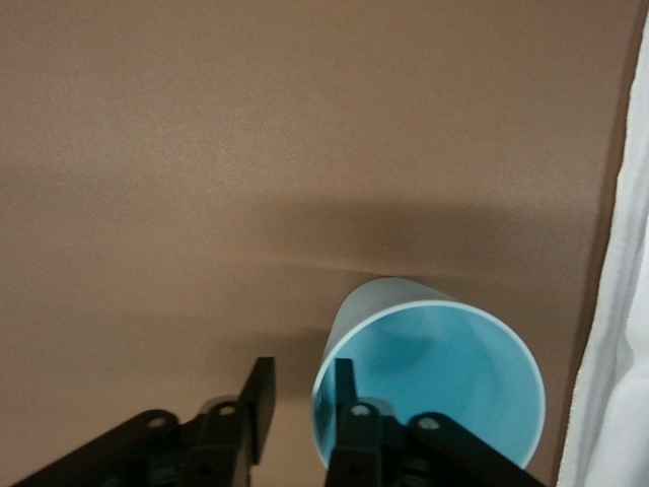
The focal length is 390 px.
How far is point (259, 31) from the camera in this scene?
0.187 metres

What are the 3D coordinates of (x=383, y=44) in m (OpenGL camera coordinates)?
(0.027, 0.099, -0.189)

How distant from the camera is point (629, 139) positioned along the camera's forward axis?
196 mm

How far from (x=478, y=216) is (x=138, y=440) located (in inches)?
6.82

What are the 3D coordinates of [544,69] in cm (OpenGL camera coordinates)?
(10.7, 8.8, -19.2)

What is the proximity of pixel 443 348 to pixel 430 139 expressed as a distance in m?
0.106

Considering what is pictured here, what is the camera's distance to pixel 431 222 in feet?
0.656

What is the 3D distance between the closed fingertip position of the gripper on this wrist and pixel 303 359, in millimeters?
44

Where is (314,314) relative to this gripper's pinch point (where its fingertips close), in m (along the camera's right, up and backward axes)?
(0.004, 0.028, -0.040)

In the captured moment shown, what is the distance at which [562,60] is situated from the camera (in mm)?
192

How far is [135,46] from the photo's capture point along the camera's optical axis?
18.7 centimetres

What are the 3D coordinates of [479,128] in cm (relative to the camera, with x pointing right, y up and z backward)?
(7.5, 6.0, -19.5)

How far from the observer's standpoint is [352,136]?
0.194 m

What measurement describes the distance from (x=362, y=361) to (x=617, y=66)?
0.195 meters

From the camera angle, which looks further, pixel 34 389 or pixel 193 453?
pixel 34 389

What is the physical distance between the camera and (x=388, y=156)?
196 mm

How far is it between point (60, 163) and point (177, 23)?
0.090 metres

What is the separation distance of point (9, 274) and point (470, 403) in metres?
0.233

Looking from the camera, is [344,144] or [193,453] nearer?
[193,453]

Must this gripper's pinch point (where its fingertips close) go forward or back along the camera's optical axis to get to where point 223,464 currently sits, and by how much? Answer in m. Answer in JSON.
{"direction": "back", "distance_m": 0.077}

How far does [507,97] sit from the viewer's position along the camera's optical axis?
0.193 meters

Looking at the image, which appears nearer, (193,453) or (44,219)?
(193,453)

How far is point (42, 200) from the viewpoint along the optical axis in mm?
195

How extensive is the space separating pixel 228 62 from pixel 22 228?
133mm

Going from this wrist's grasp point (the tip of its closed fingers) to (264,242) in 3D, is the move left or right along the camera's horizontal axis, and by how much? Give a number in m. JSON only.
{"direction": "left", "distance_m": 0.022}
